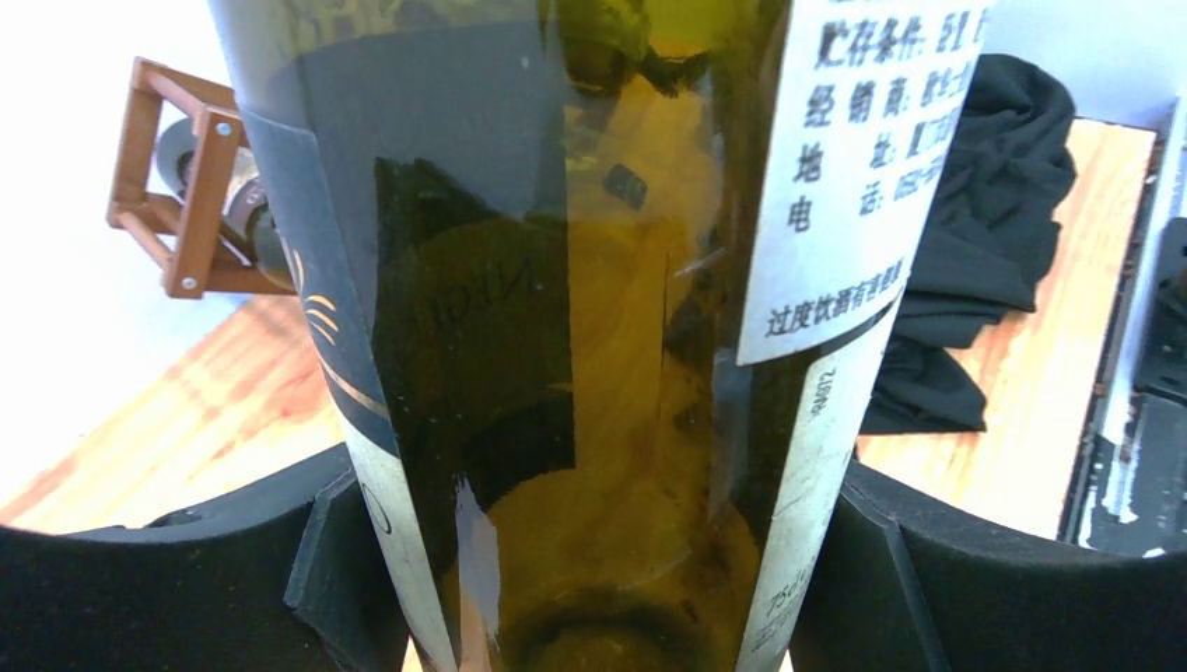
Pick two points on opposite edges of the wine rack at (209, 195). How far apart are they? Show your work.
True size ≈ 16.9 cm
Opposite edges: (140, 59), (212, 292)
Apparent size = √((212 − 140)² + (292 − 59)²) = 244 px
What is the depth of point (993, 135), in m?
0.57
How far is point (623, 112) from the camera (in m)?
0.05
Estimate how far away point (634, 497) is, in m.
0.07
